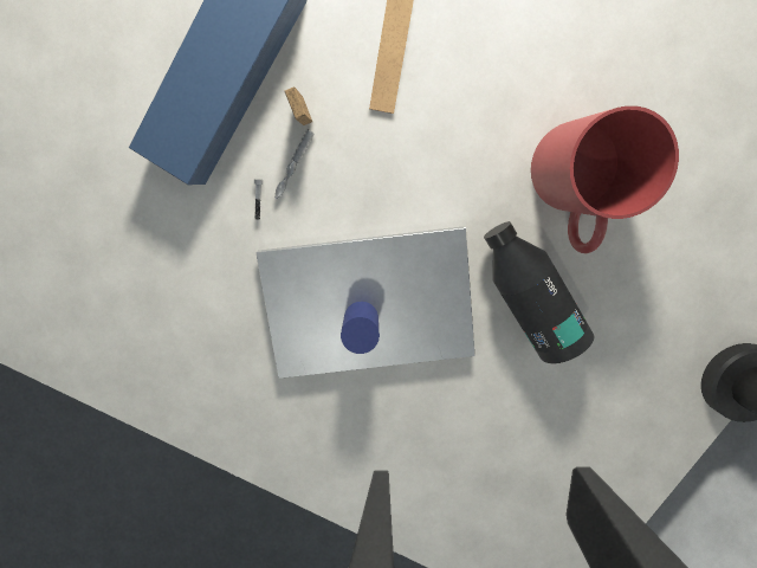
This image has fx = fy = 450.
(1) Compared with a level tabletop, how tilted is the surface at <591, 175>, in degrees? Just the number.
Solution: 0
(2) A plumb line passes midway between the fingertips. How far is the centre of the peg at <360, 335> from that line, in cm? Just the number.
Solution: 8.2
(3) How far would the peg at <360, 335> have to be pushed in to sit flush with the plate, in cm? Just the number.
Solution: 5.6
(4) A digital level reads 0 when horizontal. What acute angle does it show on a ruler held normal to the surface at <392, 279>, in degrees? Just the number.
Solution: 90
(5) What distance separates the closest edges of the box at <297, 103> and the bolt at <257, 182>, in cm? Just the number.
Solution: 6.8
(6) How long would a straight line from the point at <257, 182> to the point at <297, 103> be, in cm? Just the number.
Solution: 9.6
